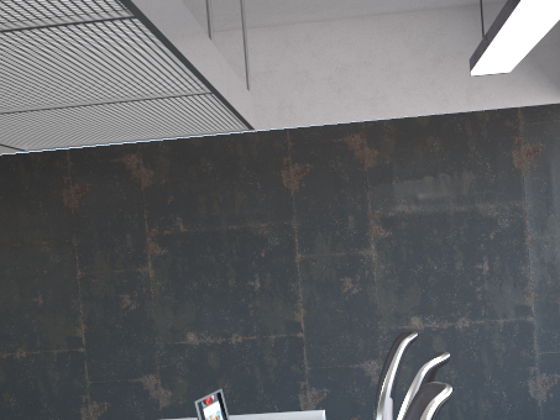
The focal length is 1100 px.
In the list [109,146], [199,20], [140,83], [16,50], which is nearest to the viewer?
[16,50]

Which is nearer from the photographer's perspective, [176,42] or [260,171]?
[176,42]

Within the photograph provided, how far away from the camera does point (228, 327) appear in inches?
346

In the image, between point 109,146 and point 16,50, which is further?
point 109,146

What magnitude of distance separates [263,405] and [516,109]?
120 inches

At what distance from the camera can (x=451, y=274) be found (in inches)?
342

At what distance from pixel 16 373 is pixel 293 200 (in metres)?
2.69

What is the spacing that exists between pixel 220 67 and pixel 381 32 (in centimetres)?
418

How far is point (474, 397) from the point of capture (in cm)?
864

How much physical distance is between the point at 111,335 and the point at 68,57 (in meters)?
5.46

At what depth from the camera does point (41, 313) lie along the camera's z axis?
8895mm

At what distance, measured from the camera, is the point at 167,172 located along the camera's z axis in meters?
8.85

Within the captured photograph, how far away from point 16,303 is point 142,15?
6.29 m

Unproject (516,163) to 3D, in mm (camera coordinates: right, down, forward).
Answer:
(1828, -353, 8669)

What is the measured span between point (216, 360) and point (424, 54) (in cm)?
292

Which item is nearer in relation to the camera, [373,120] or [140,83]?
[140,83]

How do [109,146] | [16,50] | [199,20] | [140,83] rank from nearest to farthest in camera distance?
[16,50], [140,83], [199,20], [109,146]

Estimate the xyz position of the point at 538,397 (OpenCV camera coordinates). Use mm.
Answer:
(2017, 1466, 8607)

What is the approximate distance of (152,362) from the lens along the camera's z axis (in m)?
8.82

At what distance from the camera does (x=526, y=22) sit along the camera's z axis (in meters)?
4.56

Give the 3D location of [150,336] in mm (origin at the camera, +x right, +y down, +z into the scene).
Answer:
(-1056, 1030, 8831)

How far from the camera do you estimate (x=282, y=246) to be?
878 cm

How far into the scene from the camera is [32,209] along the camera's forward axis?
8.92 m
